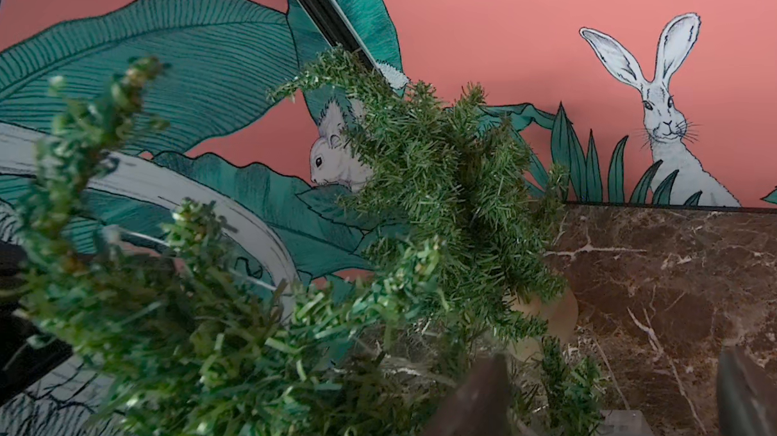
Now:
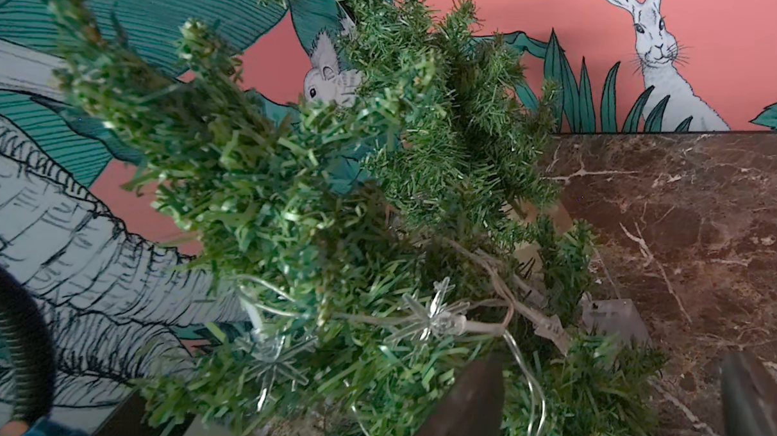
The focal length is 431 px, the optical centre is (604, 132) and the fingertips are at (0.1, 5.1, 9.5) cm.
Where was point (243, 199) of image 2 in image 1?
[222, 417]
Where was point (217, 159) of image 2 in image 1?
[197, 375]
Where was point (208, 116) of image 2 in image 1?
[192, 321]
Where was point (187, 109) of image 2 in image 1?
[170, 315]
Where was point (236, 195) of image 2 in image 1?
[214, 414]
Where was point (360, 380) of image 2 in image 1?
out of view
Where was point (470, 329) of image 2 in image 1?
out of view
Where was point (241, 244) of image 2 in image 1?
out of view
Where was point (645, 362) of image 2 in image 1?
out of view
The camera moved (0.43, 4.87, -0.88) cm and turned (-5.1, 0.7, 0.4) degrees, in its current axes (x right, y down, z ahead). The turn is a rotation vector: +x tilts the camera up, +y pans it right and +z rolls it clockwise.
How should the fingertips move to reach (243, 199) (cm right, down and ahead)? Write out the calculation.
Same point in image 1: (222, 417)
Lens distortion: small
With the camera's turn undone = (222, 417) rotated by (5.1, -0.7, -0.4) degrees = (235, 370)
Shift in y = 370 - 199 = 171 px
Pixels from centre = 370 - 132 = 238 px
Depth = (focal length × move down - pixels from centre × move ahead) / shift = (431 × 4.87 - 238 × (-0.88)) / 171 = (2098.97 - (-209.44)) / 171 = 2308.41 / 171 = 13.5 cm
Right of the camera ≈ -11.3 cm
Down from the camera ≈ 1.9 cm
Offset = (right, down, depth) - fingertips = (-11.3, 1.9, 13.5) - (0.1, 5.1, 9.5) = (-11.4, -3.2, 4.0) cm
Would the fingertips close on that exact spot? no
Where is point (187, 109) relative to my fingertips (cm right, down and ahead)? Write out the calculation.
Same point in image 1: (170, 315)
Lens distortion: small
With the camera's turn undone = (170, 315) rotated by (5.1, -0.7, -0.4) degrees = (175, 276)
Shift in y = 276 - 109 = 167 px
Pixels from centre = 276 - 132 = 144 px
Depth = (focal length × move down - pixels from centre × move ahead) / shift = (431 × 4.87 - 144 × (-0.88)) / 167 = (2098.97 - (-126.72)) / 167 = 2225.69 / 167 = 13.3 cm
Right of the camera = (x - centre x) × depth / focal length = (187 - 604) × 13.3 / 431 = -12.9 cm
Down from the camera = (y - centre y) × depth / focal length = (109 - 132) × 13.3 / 431 = -0.7 cm
Offset = (right, down, depth) - fingertips = (-12.9, -0.7, 13.3) - (0.1, 5.1, 9.5) = (-13.0, -5.8, 3.8) cm
Would the fingertips close on that exact spot? no
